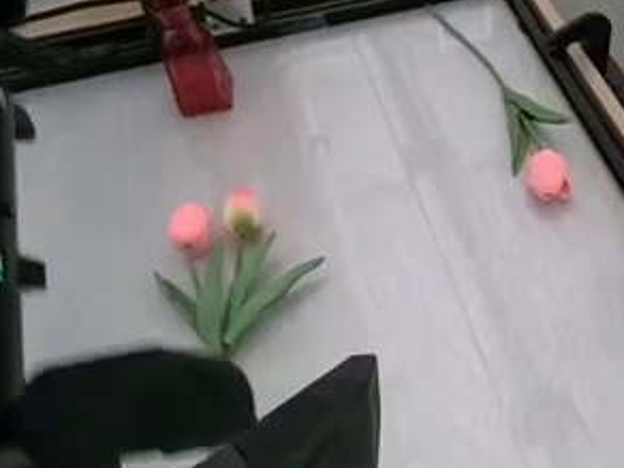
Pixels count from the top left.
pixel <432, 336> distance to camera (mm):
510
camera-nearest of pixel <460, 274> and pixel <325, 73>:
pixel <460, 274>
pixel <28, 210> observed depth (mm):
691
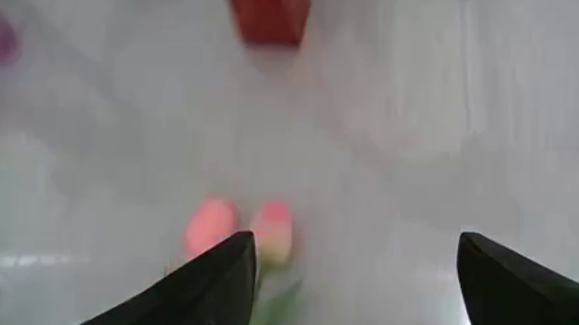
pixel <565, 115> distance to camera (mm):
286
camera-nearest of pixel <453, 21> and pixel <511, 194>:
pixel <511, 194>
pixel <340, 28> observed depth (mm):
352
